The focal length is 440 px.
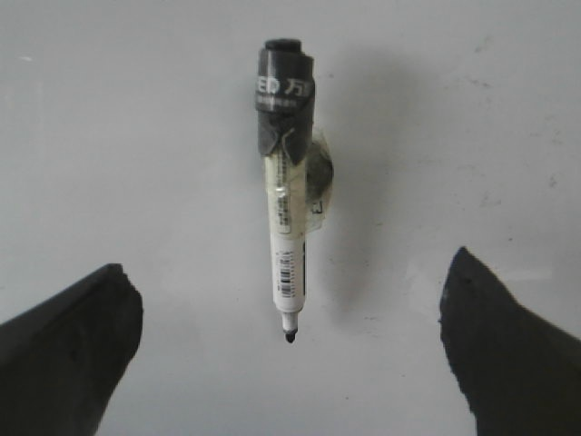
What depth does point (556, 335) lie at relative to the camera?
7.7 centimetres

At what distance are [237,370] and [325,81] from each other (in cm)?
16.3

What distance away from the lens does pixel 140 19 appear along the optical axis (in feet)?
0.570

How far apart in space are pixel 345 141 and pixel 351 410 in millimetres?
157

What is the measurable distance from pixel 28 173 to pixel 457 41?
0.630 feet

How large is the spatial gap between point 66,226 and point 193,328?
82 mm

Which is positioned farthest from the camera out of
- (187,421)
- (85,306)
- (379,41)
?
(187,421)

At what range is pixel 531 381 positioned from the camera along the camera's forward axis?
78 millimetres

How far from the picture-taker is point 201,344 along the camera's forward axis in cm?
24.1

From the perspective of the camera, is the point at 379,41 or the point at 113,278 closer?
the point at 113,278

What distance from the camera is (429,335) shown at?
8.86 inches

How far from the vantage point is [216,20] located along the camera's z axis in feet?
0.562

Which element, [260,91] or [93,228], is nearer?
[260,91]

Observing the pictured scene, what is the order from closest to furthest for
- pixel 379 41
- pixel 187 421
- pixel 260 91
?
pixel 260 91, pixel 379 41, pixel 187 421

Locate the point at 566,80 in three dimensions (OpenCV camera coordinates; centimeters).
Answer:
(10.4, -4.4, 17.0)

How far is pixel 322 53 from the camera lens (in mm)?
173

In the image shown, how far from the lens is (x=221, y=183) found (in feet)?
0.652

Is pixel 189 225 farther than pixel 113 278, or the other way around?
pixel 189 225

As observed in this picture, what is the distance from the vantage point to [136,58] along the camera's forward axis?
0.590 feet

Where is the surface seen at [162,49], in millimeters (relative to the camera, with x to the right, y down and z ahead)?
(-51, -59, 177)

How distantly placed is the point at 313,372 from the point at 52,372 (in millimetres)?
184

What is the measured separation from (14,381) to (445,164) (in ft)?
0.542

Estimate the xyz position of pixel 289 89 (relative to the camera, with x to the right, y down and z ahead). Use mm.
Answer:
(-1, -35, 143)
